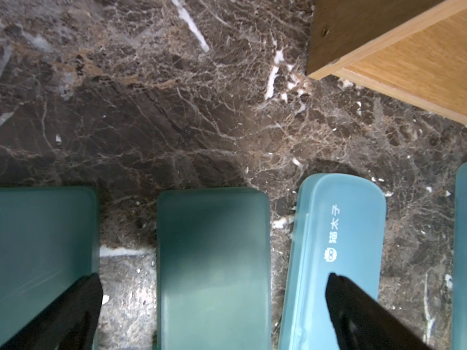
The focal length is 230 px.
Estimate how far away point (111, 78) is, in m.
0.140
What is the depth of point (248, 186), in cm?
15.1
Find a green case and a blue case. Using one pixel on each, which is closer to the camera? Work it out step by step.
Green case: at (213, 224), depth ≈ 12.9 cm
Blue case: at (340, 216), depth ≈ 16.4 cm
Compare the depths: 12.9 < 16.4
Closer: green case
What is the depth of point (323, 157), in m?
0.185
